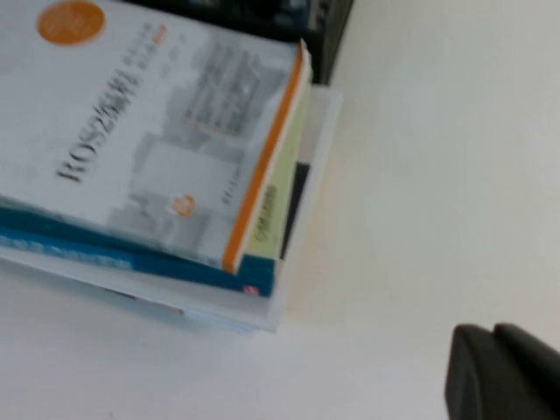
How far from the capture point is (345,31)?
537 mm

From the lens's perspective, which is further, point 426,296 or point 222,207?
point 426,296

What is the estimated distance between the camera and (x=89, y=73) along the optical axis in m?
0.379

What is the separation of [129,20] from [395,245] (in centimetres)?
27.0

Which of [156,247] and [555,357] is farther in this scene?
[156,247]

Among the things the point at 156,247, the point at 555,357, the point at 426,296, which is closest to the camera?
the point at 555,357

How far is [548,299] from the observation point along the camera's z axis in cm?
40.5

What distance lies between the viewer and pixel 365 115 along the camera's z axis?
49.1 centimetres

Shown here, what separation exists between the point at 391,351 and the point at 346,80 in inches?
10.38

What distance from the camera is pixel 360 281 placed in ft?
1.328

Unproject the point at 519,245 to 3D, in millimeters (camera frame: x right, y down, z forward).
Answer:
(193, 19, 428)

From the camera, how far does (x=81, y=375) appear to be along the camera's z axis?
35.6 centimetres

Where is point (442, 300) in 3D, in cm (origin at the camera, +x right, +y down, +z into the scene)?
(12.3, 5.9, 40.0)

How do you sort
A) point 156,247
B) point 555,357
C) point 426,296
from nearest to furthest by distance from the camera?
point 555,357
point 156,247
point 426,296

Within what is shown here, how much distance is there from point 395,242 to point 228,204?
15.8 cm

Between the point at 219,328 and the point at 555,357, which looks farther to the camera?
the point at 219,328

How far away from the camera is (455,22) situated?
56.0cm

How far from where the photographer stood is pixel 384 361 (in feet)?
1.224

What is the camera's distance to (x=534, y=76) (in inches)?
20.67

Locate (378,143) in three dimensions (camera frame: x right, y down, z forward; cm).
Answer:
(8.9, -7.0, 47.4)

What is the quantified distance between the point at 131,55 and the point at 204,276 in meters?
0.178

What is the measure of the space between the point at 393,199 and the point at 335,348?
14.0 centimetres

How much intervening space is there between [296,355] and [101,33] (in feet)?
0.908
